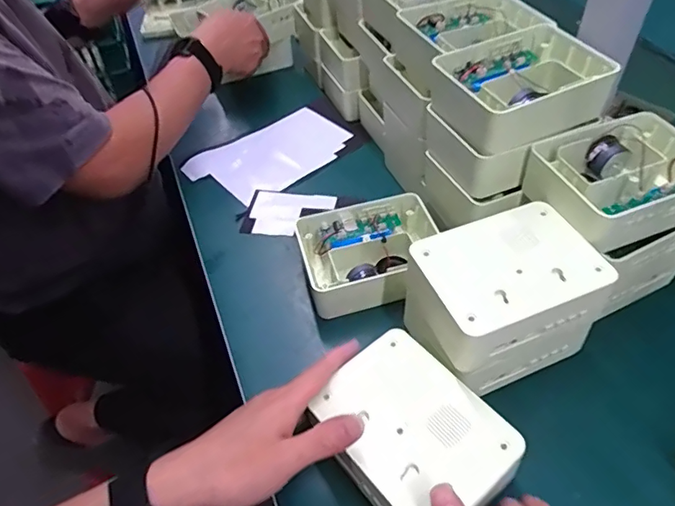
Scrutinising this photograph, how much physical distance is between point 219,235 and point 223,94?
332mm

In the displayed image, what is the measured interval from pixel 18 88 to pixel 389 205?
37.6 cm

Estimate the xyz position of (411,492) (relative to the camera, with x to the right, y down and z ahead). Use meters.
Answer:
(0.050, 0.162, 0.334)

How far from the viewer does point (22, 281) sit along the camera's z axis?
2.168 feet

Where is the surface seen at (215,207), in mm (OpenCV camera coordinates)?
(-150, -56, 624)

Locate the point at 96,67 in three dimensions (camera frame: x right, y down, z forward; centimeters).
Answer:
(-49.1, -38.0, 104.5)

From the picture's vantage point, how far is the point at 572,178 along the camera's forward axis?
429 millimetres

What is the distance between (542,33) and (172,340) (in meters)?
0.732

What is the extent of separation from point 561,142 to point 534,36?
0.122 meters

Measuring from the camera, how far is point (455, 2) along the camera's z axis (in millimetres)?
552

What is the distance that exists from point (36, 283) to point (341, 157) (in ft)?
1.418

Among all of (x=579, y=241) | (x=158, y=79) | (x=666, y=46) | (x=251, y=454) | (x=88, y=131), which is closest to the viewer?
(x=251, y=454)

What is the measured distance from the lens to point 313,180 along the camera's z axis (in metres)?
0.655

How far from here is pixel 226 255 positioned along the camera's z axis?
1.895 ft

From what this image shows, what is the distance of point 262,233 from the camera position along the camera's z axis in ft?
1.945

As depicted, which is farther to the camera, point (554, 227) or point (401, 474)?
point (554, 227)

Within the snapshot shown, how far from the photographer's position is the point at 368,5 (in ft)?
1.999

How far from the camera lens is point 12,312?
2.237ft

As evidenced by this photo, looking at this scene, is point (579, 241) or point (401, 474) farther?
point (579, 241)

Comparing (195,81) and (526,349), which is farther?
(195,81)

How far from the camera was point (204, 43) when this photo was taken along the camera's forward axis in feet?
2.130

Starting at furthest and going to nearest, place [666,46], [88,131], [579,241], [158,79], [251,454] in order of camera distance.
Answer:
[666,46], [158,79], [88,131], [579,241], [251,454]

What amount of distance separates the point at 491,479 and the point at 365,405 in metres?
0.101
